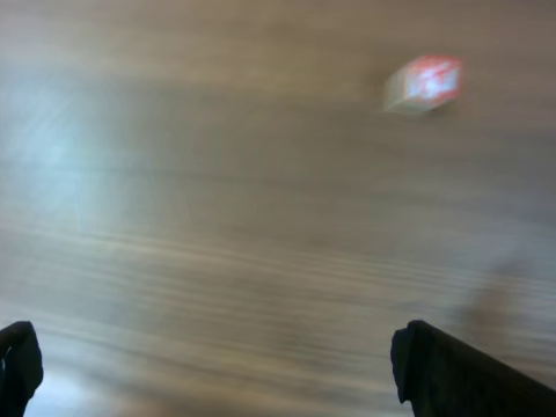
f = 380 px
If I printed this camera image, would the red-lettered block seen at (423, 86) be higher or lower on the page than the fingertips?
Higher.
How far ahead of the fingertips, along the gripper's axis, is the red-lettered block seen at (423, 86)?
Approximately 0.234 m.
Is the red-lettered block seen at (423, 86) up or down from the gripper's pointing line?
Up.
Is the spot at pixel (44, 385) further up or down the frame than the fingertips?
Down.
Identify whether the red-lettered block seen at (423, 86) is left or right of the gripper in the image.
Right.
